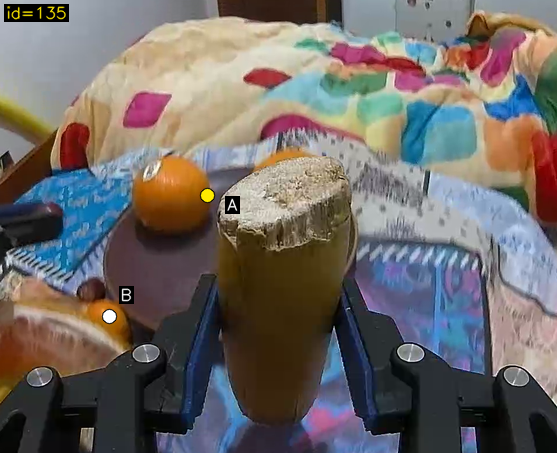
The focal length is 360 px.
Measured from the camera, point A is 0.284 m away.
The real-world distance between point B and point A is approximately 0.124 m.
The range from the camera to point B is 0.204 m.
